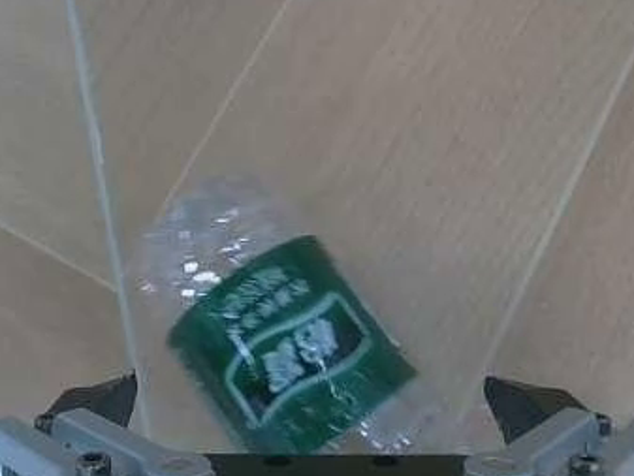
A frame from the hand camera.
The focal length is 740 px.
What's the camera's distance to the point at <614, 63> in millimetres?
281

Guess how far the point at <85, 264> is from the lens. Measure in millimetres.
305

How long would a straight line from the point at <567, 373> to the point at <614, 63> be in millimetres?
118

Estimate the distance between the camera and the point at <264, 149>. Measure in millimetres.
302

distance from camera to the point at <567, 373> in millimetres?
254

